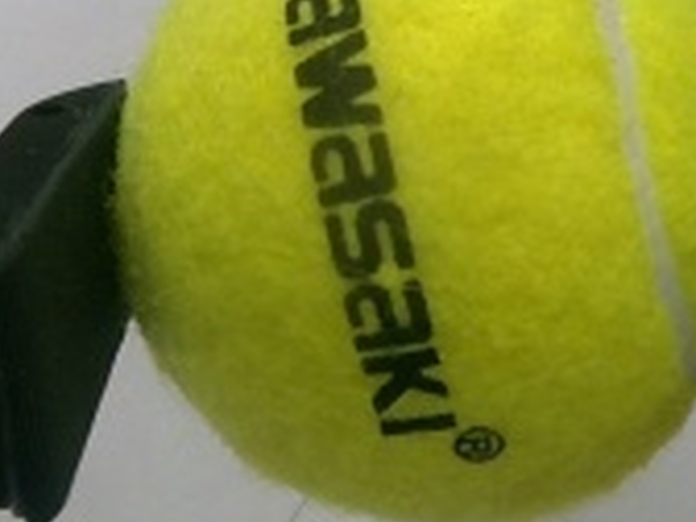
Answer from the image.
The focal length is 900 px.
In this image, the depth of the spot at (644,258) is roughly 7.7cm.
The spot at (611,238) and the spot at (540,420) are 1.8cm apart.
From the viewpoint of this photo, the spot at (540,420) is 8.1cm away.
